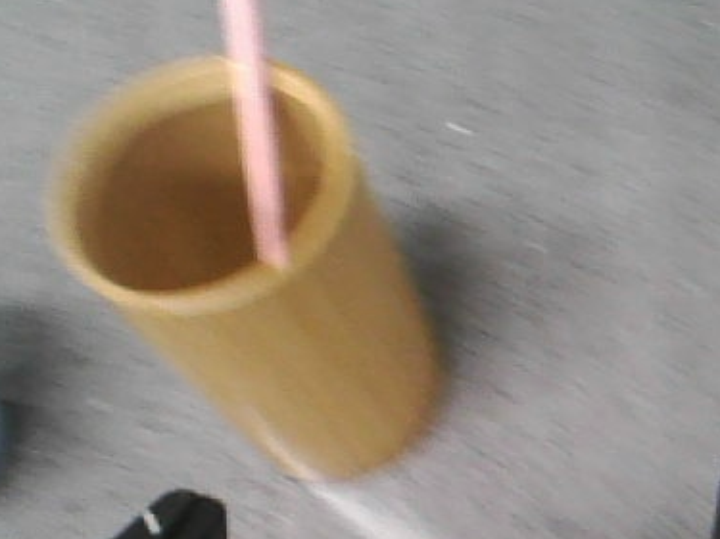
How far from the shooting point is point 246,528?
1.133 ft

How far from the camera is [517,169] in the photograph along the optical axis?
1.305 ft

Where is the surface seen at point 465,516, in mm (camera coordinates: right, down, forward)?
(37, 86, 325)

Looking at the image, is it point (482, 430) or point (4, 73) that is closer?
point (482, 430)

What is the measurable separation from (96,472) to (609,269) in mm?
213

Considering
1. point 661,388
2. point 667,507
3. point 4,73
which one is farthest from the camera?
point 4,73

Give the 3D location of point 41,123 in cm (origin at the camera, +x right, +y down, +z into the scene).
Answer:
(-15.5, -7.1, 48.6)

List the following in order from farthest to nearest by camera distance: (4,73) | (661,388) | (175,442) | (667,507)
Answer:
(4,73), (175,442), (661,388), (667,507)

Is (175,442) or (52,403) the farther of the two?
(52,403)

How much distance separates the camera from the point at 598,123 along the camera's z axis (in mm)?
399

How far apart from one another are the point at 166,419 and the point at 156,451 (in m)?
0.013

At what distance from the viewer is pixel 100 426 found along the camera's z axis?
0.384 m

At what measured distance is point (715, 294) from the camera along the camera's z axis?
344mm

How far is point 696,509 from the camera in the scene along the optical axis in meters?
0.306

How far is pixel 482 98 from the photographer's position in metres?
0.423

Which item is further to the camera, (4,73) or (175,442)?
(4,73)

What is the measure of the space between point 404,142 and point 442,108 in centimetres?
2.5

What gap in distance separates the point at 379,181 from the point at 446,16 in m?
0.098

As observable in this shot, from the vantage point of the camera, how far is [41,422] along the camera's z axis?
0.392m

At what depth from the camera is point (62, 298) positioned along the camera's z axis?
0.424 metres

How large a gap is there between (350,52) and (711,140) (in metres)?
0.175

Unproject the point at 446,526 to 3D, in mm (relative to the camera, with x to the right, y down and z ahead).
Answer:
(30, 89, 326)

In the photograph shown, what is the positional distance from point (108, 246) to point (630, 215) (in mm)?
206
